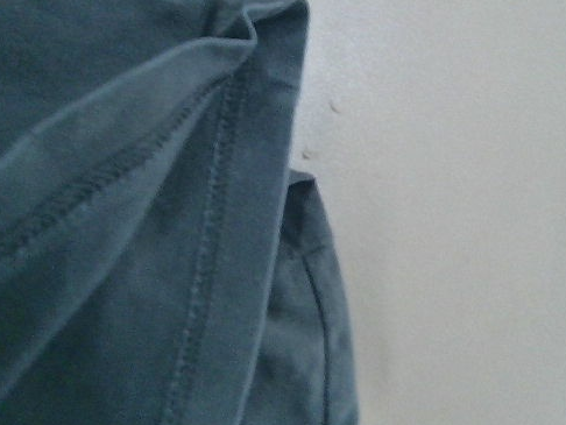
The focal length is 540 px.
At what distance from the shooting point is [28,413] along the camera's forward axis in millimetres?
133

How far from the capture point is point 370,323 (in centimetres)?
18.5

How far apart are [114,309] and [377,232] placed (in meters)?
0.093

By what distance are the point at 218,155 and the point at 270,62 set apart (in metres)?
0.035

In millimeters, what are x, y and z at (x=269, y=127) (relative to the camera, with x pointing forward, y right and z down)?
(164, -4, -26)

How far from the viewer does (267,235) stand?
0.160 meters

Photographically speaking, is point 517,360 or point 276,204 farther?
point 517,360

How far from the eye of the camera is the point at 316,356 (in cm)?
16.8

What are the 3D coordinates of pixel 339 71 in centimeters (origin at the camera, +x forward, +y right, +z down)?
(19.2, 2.0, -5.1)

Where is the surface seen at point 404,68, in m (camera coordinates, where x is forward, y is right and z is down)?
(0.205, 0.047, -0.056)

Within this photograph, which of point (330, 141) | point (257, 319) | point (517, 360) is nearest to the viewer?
point (257, 319)

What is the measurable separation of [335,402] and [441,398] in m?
0.047

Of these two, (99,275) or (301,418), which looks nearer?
(99,275)

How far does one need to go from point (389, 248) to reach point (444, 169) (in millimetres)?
41

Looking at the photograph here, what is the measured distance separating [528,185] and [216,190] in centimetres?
14.0

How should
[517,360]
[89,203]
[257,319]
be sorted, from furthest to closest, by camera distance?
[517,360]
[257,319]
[89,203]

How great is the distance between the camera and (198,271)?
0.154 meters

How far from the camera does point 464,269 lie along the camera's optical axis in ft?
0.674

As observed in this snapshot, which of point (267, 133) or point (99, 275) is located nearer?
point (99, 275)

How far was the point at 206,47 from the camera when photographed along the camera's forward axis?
15.4 cm

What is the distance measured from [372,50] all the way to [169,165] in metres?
0.094

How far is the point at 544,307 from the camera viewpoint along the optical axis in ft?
0.724

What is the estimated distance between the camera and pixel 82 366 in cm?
13.9
